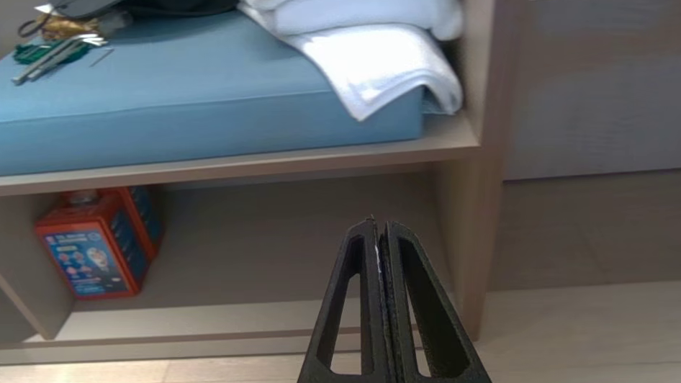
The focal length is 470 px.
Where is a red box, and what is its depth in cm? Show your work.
Position in the image: (88, 236)
Edge pixels: (73, 205), (119, 296)
Size in the image = √((119 − 73)² + (296 − 205)²) = 102 px
Physical size ≈ 19.8 cm
Depth = focal length × physical size ÷ size in the image = 470 × 19.8 ÷ 102 = 91.2 cm
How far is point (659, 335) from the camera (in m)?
0.858
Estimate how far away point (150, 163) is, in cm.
65.9
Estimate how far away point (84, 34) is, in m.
0.782
